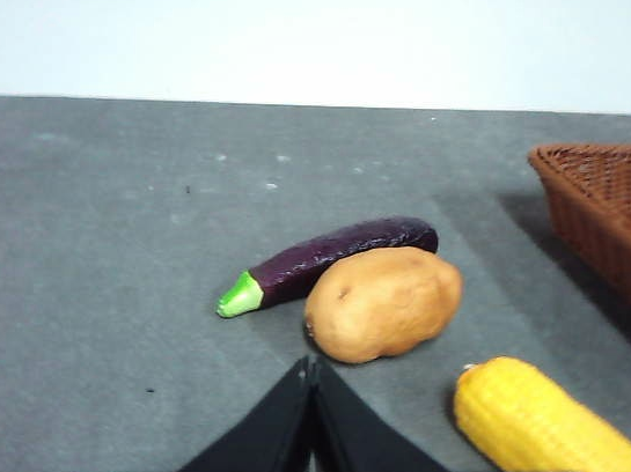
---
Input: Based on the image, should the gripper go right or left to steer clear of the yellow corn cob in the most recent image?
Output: left
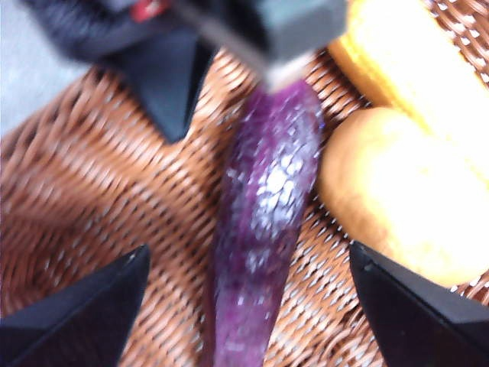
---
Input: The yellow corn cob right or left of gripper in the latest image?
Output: right
